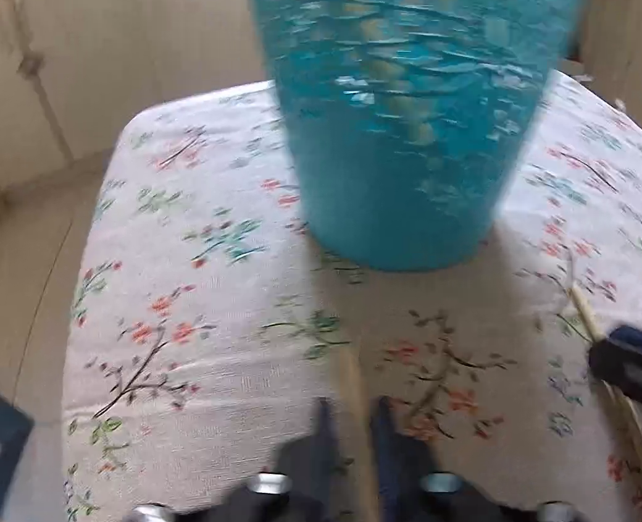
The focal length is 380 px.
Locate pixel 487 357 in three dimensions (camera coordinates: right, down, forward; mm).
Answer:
(65, 37, 136)

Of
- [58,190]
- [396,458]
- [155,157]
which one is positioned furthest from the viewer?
[58,190]

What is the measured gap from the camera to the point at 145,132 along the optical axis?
278 mm

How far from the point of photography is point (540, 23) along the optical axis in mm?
82

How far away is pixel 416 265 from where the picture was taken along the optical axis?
16.5 cm

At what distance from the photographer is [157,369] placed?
140 millimetres

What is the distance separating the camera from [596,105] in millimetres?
308

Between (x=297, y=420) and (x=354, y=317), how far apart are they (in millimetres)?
49

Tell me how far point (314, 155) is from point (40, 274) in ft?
3.300

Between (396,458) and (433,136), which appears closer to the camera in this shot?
(396,458)

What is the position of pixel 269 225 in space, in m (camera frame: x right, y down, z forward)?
(-0.026, -0.019, 0.194)

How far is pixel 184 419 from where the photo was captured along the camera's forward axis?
125mm

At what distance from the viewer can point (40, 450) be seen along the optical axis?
0.509 metres

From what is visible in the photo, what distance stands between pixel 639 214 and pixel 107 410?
32.3 cm

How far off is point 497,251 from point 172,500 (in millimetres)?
179

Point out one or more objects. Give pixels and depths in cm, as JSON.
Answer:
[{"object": "teal basket", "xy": [411, 97], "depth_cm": 10.2}]

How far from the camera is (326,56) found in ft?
0.336

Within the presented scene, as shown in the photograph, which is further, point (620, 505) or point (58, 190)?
point (58, 190)
